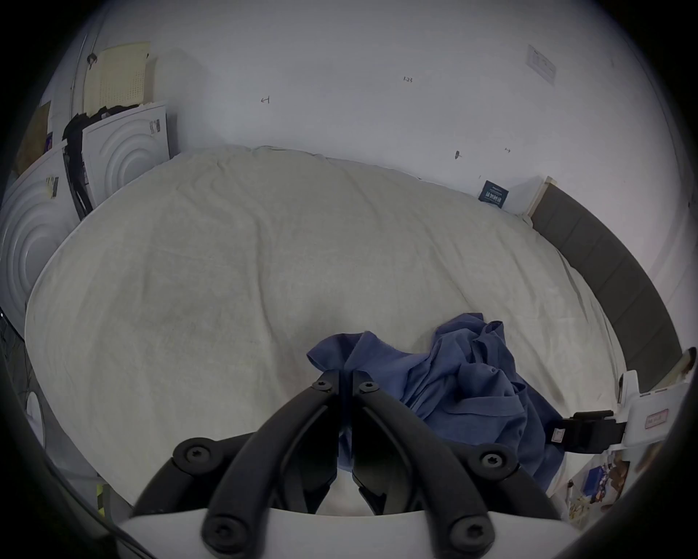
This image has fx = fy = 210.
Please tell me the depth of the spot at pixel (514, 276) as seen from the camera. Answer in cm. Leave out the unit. 41.6
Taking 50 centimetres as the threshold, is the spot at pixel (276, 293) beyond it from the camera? no
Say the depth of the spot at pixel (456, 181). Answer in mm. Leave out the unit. 911
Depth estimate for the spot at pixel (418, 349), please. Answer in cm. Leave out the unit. 24.1
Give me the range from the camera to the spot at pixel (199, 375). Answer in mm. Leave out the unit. 164
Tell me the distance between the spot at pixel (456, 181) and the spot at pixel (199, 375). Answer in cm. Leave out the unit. 120.3
